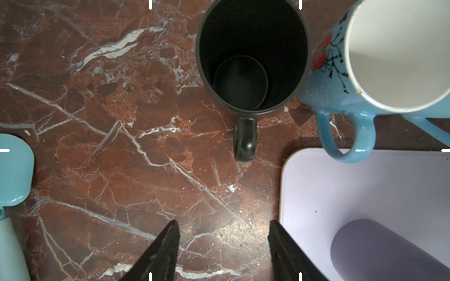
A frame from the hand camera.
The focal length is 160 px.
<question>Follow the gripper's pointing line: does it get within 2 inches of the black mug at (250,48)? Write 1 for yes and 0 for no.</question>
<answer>0</answer>
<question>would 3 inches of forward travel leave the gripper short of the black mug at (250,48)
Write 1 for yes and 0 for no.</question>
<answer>1</answer>
